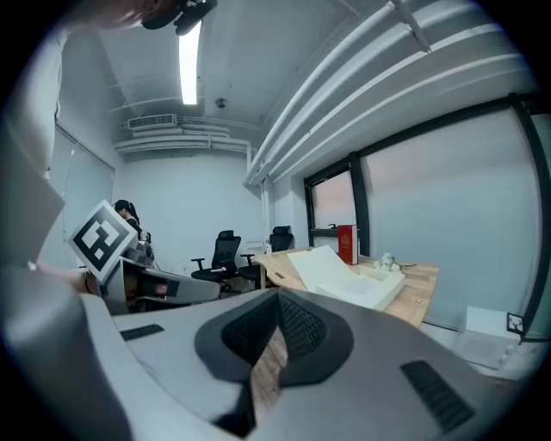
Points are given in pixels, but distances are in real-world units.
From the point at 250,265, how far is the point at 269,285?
2.045 feet

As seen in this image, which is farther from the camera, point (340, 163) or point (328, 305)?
point (340, 163)

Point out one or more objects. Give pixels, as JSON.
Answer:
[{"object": "ceiling", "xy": [362, 78]}]

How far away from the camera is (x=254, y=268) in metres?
1.78

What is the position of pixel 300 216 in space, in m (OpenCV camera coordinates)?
(0.358, -0.113, 2.002)

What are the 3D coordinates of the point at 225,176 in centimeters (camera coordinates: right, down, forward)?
(-108.7, -100.2, 253.2)

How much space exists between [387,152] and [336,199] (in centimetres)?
81.8

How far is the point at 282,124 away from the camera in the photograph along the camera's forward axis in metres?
1.06

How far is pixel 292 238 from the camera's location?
6.428 feet

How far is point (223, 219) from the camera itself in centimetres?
247.5

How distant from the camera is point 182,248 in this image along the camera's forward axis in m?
2.14

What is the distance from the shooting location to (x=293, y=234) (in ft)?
6.52

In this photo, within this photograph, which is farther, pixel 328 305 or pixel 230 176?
pixel 230 176

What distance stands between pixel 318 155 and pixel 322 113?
0.51 metres

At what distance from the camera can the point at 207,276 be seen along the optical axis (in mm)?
1558

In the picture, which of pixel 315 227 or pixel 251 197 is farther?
pixel 251 197

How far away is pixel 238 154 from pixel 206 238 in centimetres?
192.1

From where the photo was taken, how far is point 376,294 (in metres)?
0.33
